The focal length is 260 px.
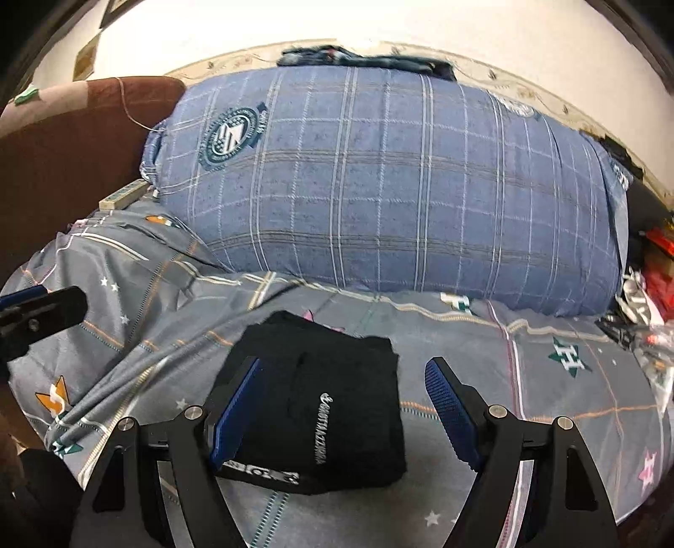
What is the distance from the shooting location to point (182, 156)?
1.441ft

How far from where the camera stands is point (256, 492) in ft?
0.578

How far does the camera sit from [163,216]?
44.9 centimetres

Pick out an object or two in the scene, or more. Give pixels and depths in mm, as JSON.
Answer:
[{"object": "folded pants", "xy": [333, 405], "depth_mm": 220}, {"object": "pillow", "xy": [392, 190], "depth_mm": 432}]

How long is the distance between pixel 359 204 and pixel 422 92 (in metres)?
0.273

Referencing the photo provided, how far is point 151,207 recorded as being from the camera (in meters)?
0.445

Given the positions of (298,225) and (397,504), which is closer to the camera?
(397,504)

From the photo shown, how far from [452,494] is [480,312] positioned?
339mm

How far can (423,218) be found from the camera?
440 millimetres

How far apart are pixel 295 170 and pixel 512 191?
42.2 centimetres

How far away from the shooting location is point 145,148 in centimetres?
48.1

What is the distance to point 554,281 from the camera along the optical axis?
17.00 inches

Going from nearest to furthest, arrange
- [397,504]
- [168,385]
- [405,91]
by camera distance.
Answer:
[397,504] < [168,385] < [405,91]

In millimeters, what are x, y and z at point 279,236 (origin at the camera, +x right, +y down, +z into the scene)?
(-120, -101, 470)

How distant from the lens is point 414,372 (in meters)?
0.307

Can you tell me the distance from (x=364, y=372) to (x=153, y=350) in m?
0.291

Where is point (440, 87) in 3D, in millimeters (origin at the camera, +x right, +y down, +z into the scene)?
(199, -414, 381)

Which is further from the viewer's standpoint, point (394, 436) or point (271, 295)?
point (271, 295)
